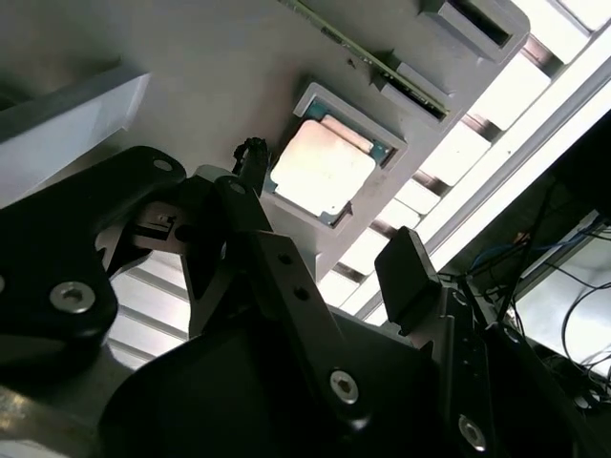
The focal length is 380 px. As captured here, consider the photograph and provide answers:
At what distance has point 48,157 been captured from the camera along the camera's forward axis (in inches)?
5.10

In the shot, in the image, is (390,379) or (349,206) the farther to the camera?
(349,206)

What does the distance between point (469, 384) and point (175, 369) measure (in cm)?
6.1

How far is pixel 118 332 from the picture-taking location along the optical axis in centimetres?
28.8

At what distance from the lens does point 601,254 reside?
108.7cm

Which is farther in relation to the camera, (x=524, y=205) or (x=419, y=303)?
(x=524, y=205)

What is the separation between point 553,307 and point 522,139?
1261 mm

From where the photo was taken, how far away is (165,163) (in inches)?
4.25

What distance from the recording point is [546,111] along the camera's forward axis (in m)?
0.20

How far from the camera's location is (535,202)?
115.4cm

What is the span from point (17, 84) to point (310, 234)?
171 mm

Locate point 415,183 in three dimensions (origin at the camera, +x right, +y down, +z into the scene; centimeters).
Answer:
(6.4, -2.4, 21.7)

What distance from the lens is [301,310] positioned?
7.7 cm

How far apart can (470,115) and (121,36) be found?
17.6cm

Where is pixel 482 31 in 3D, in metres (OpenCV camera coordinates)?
(0.072, -0.079, 0.151)

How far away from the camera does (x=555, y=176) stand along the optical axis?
1044 mm

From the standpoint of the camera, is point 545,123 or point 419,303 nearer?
point 419,303

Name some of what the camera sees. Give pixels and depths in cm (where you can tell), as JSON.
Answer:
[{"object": "cpu", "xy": [322, 169], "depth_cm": 19.0}, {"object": "long green memory stick", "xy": [382, 60]}]
